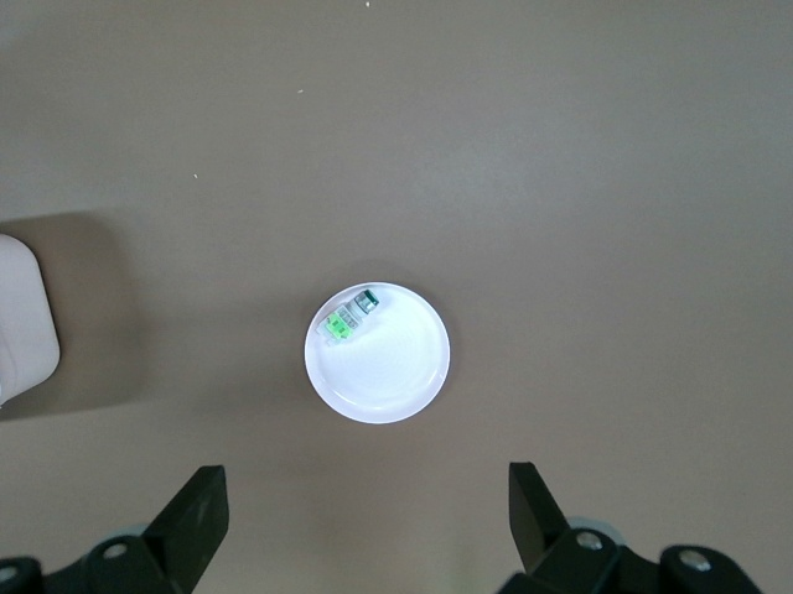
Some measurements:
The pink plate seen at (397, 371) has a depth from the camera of 63 centimeters.
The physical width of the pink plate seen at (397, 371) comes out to 19 centimeters.
